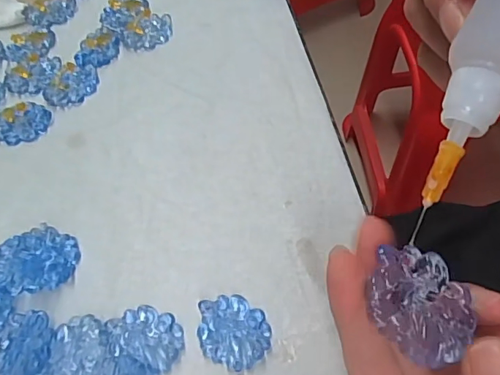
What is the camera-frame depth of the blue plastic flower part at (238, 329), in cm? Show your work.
Edges: (234, 294), (234, 372)
Physical span across the line of sight ~ 3.7 cm
Span in the image = 372 - 294 = 78 px
Focal length ~ 470 px
Distance from the camera = focal length * physical span / span in the image = 470 * 3.7 / 78 = 22.3 cm
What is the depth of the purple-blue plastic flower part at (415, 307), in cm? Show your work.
Edges: (418, 250), (419, 367)
Physical span across the line of sight ~ 3.7 cm
Span in the image = sqrt((419 - 418)**2 + (367 - 250)**2) = 117 px
Distance from the camera = focal length * physical span / span in the image = 470 * 3.7 / 117 = 14.9 cm
